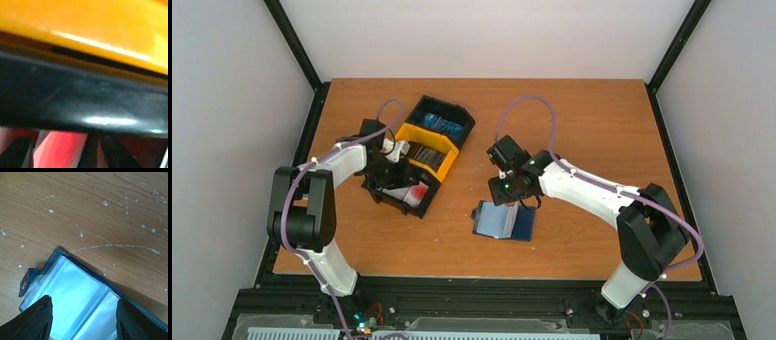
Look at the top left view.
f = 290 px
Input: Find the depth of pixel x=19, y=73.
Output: Maybe 5cm.
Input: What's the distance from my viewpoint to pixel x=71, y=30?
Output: It's roughly 5cm from the lens.
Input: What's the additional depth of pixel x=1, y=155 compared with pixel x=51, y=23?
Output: Something like 3cm.
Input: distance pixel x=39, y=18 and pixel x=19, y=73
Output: approx 1cm
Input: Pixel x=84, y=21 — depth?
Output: Approximately 5cm.
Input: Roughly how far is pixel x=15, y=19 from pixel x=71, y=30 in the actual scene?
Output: roughly 1cm
